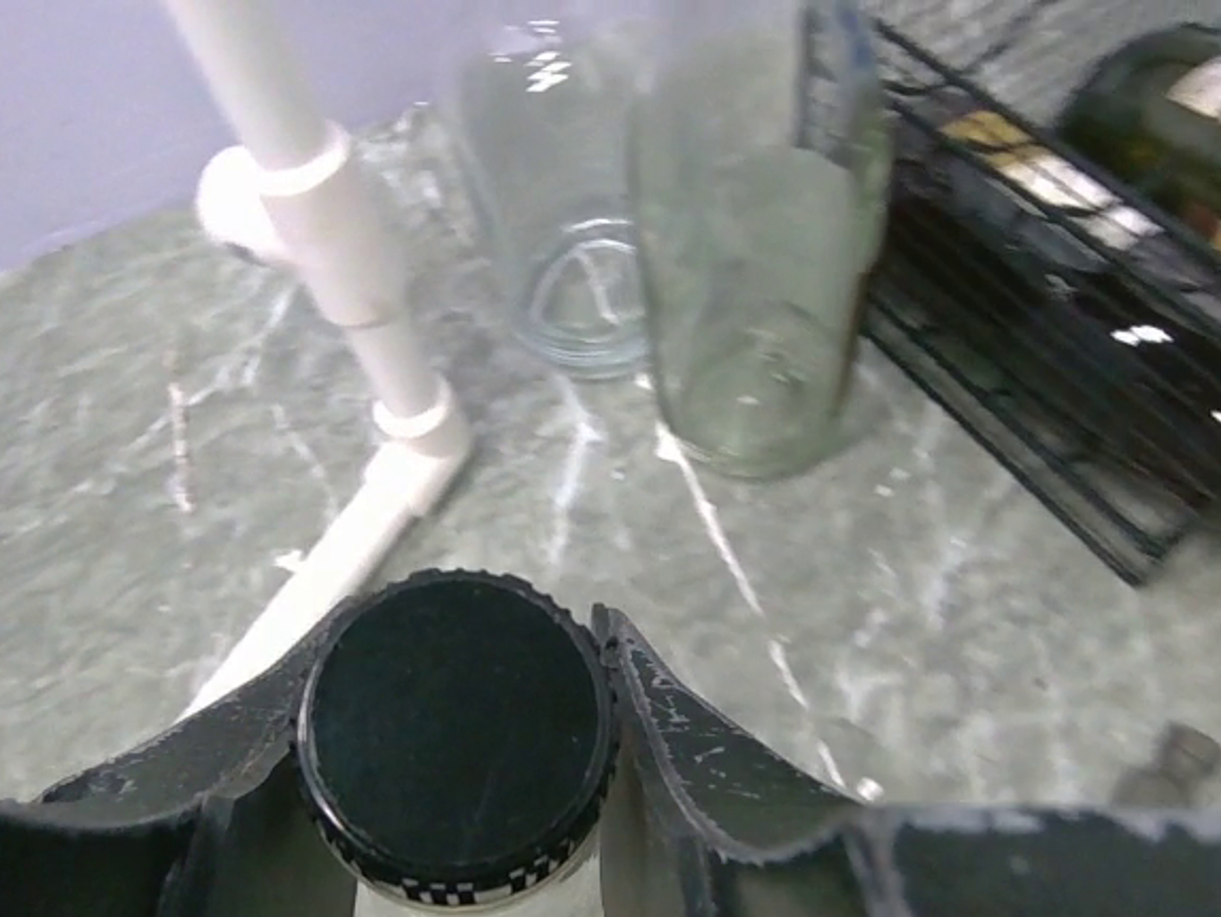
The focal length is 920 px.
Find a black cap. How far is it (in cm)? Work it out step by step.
Position in the image: (456, 724)
Edges: (455, 573), (455, 905)
Apparent size = 905 - 573 = 332 px
Actual size ≈ 3.6 cm
Distance from the camera = focal length · actual size / apparent size = 920 · 3.6 / 332 = 10.0 cm
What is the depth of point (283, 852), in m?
0.076
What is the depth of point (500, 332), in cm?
45.7
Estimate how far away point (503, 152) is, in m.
0.340
